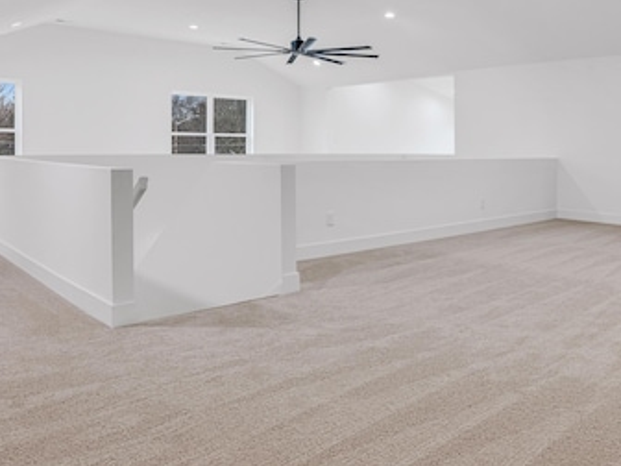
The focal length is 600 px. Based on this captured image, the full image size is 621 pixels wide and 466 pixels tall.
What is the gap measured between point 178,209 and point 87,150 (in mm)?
4443

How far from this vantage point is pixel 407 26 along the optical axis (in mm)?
8428

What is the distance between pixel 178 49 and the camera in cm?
1128

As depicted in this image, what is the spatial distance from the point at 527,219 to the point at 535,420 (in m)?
6.20

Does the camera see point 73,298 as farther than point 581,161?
No

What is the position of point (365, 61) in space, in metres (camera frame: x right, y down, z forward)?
(1.01, -3.16, 10.67)

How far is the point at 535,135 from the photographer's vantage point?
8816mm

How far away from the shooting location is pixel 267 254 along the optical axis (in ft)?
14.4

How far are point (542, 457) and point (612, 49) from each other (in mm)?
7209

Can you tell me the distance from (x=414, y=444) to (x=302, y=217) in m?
3.60

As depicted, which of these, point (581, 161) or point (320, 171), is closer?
point (320, 171)

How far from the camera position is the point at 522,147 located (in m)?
9.03

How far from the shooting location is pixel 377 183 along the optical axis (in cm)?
610

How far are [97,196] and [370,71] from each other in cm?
796

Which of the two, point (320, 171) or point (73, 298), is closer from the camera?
point (73, 298)

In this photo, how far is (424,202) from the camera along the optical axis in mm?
6579

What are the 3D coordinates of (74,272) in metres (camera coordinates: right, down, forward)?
(-1.56, 0.25, 4.29)

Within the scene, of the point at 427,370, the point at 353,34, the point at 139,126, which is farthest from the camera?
the point at 139,126

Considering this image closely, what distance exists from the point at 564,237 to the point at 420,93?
24.9ft

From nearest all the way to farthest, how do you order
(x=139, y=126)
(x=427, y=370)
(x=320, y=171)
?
(x=427, y=370), (x=320, y=171), (x=139, y=126)

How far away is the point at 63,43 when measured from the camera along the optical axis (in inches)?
404

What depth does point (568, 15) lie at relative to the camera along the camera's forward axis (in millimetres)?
6921

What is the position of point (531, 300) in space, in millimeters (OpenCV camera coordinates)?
(1509, 458, 3969)
